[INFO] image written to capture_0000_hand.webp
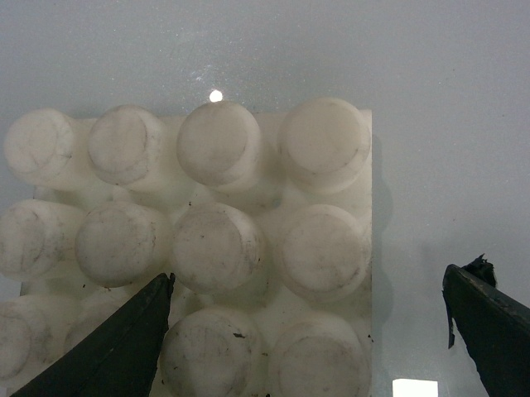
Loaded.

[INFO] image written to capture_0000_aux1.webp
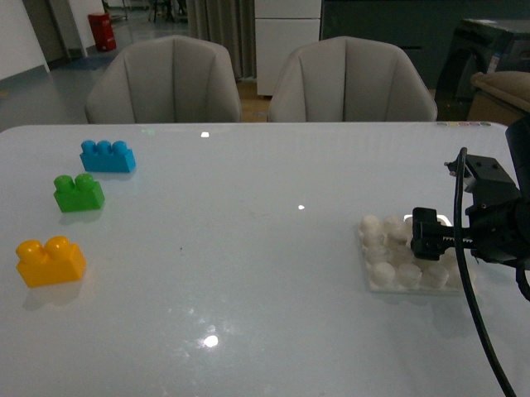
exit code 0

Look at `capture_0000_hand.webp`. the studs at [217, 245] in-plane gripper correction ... left by 2 cm, up by 1 cm
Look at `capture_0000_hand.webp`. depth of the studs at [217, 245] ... 9 cm
